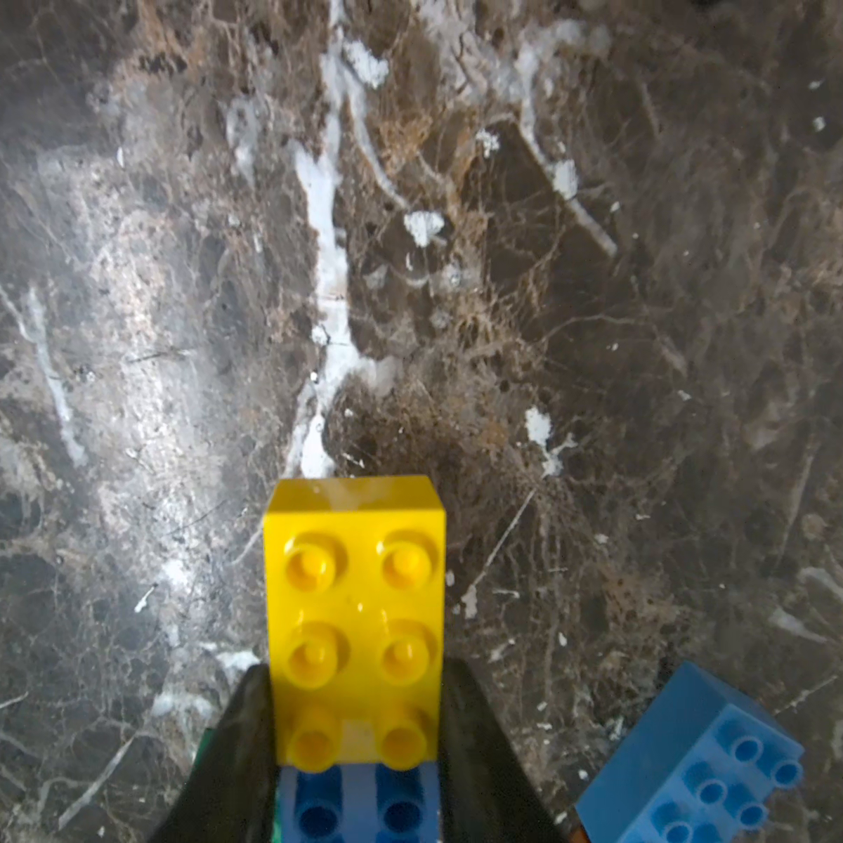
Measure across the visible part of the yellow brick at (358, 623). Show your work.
True span ~ 3.1 cm
Edge pixels: (268, 626), (442, 621)
Span in the image = sqrt((442 - 268)**2 + (626 - 621)**2) = 174 px
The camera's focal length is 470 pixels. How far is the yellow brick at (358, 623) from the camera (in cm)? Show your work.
Depth = focal length * true span / span in the image = 470 * 3.1 / 174 = 8.4 cm
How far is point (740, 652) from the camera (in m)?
0.159
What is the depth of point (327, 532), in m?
0.082
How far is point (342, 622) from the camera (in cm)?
8.4
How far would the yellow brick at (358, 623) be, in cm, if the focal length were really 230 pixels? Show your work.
Depth = focal length * true span / span in the image = 230 * 3.1 / 174 = 4.1 cm
